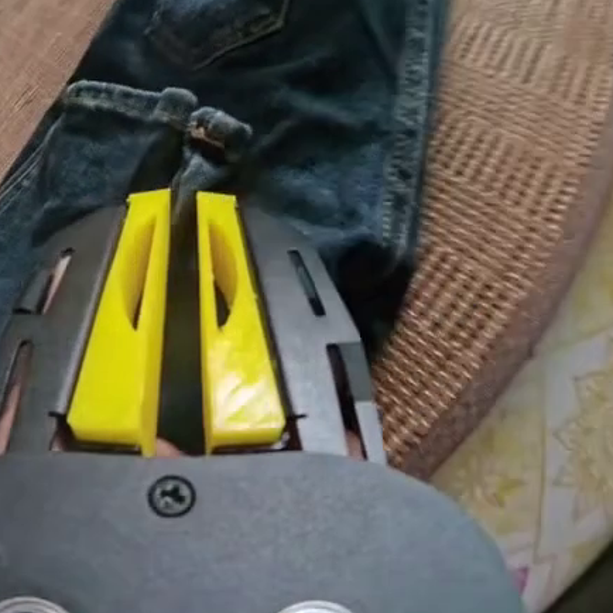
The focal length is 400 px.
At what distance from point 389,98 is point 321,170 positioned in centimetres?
8.1

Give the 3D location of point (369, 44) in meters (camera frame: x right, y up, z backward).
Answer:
(0.064, 0.206, -0.284)

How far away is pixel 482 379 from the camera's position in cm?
27.8

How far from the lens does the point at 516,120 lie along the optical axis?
29.2cm

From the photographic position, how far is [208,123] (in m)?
0.298

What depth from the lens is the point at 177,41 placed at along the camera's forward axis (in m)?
0.359

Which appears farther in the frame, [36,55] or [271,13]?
[36,55]

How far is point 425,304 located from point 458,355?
0.141 ft

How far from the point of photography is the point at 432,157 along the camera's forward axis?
30.8 cm

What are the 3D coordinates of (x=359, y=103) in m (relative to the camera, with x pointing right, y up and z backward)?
(0.048, 0.153, -0.289)

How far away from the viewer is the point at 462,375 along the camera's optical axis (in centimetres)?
28.2

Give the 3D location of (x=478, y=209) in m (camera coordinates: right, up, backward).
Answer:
(0.133, 0.065, -0.294)

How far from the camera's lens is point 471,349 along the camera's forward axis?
0.928ft

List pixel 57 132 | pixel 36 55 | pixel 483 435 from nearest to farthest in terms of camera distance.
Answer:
pixel 483 435 < pixel 57 132 < pixel 36 55

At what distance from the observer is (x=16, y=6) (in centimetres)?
62.0

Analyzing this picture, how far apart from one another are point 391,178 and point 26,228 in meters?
0.410

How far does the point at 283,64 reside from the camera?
0.999ft

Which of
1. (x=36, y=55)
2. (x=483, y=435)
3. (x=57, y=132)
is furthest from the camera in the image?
(x=36, y=55)

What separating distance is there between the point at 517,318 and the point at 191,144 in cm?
29.1

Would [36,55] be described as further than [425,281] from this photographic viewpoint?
Yes

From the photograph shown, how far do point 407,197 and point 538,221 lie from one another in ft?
0.355

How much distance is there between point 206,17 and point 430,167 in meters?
0.273

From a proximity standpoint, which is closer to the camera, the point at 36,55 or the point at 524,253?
the point at 524,253
